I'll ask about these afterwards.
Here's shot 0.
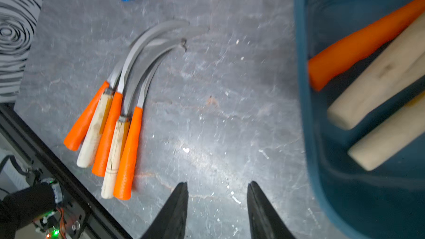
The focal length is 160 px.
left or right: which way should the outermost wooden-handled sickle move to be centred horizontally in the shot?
right
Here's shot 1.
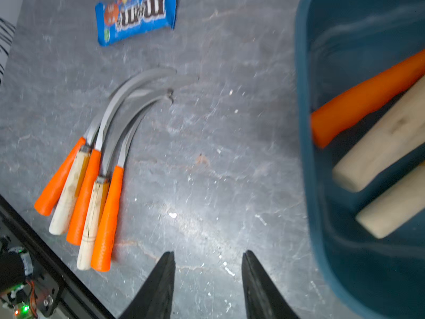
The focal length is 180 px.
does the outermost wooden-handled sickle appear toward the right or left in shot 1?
left
